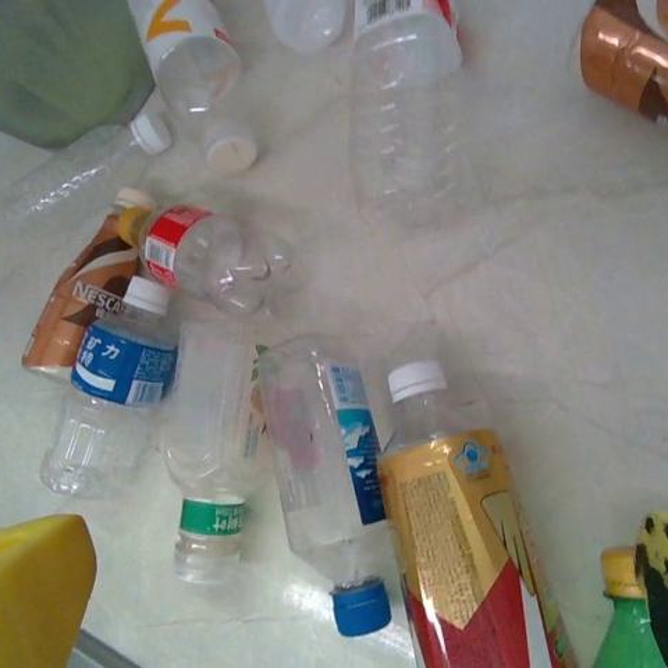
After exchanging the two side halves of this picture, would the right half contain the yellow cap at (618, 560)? no
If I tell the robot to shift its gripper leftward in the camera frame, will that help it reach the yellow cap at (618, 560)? no
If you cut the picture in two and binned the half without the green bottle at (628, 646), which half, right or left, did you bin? left
